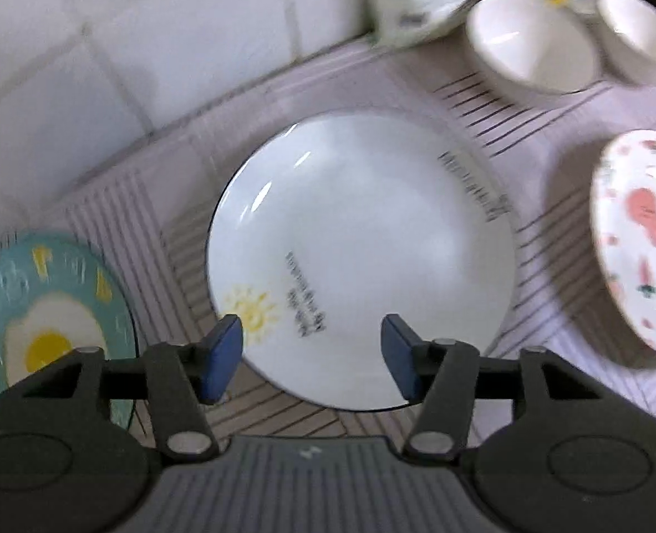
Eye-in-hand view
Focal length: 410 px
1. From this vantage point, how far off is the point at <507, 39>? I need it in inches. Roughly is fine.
The point at <507, 39> sits about 12in away.
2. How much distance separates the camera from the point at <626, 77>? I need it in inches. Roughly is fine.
Looks like 12in.
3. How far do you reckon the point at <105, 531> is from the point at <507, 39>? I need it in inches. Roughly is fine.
That's roughly 16in.
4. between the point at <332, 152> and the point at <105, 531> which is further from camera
The point at <332, 152>, it's more distant.
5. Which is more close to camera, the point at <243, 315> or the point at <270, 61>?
The point at <243, 315> is closest.
